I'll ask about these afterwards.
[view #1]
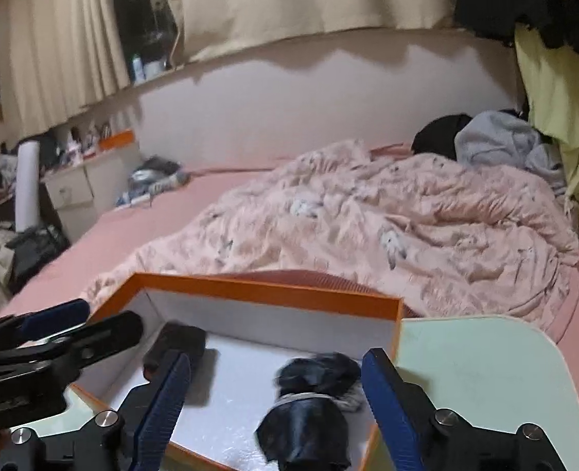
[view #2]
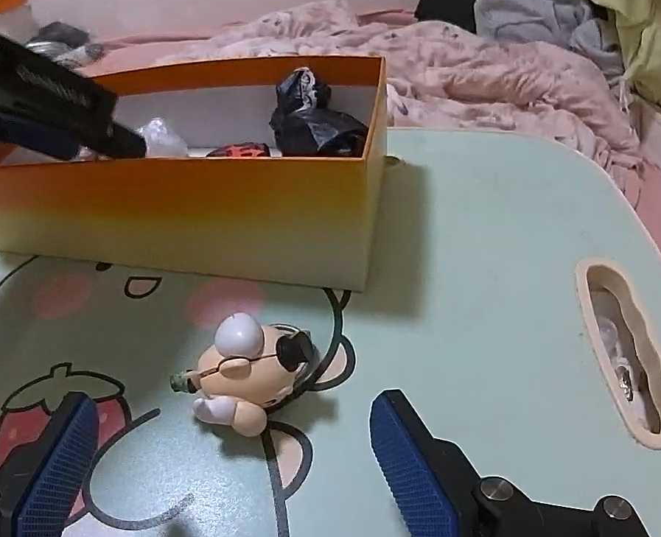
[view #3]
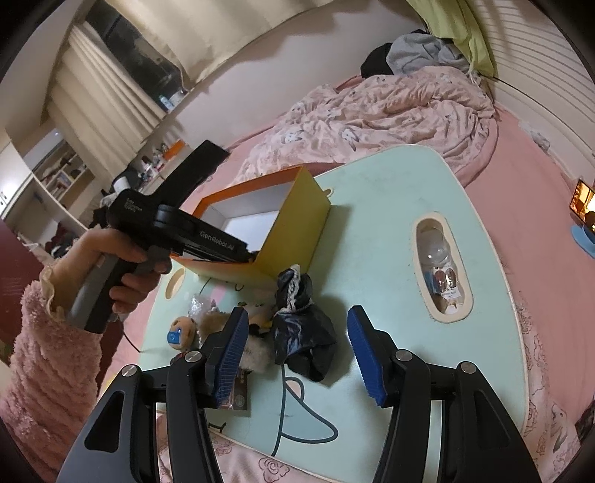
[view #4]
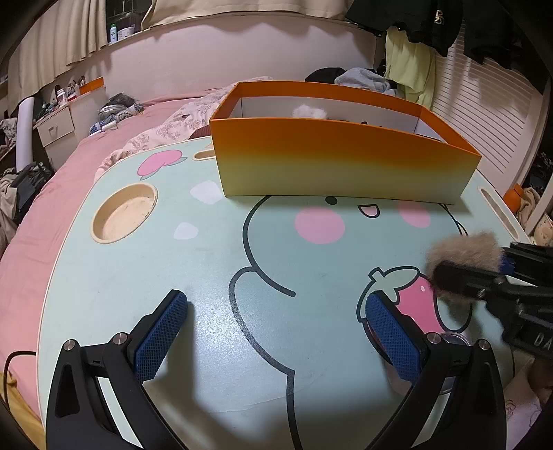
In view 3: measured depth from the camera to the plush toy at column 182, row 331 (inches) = 11.2
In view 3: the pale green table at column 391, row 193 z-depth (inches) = 9.6
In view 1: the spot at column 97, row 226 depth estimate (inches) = 50.4
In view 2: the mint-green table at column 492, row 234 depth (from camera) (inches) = 9.4
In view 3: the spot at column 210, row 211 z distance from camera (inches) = 16.1
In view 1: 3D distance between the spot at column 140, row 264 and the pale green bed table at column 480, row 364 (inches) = 28.2
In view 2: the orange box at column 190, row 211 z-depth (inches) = 7.5
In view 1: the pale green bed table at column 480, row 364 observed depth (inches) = 7.9
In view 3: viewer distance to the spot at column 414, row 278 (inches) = 6.9
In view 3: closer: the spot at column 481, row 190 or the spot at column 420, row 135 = spot at column 481, row 190
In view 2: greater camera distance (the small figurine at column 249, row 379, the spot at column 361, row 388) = spot at column 361, row 388
